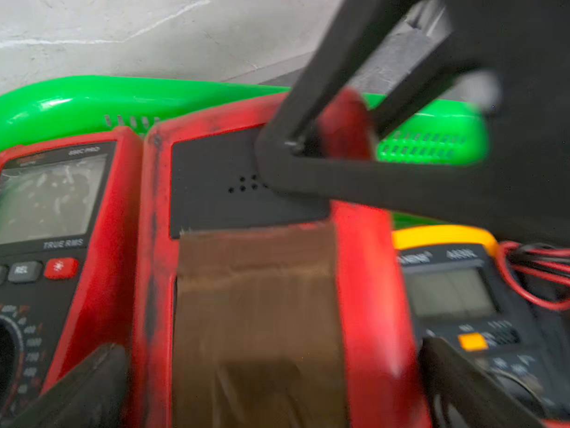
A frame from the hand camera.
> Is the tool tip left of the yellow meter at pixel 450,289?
Yes.
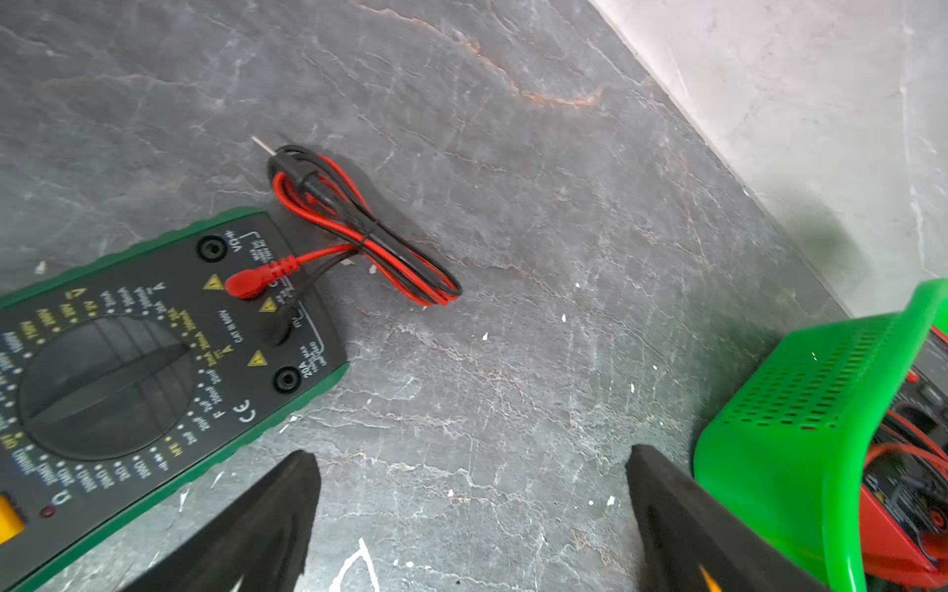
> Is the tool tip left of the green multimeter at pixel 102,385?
No.
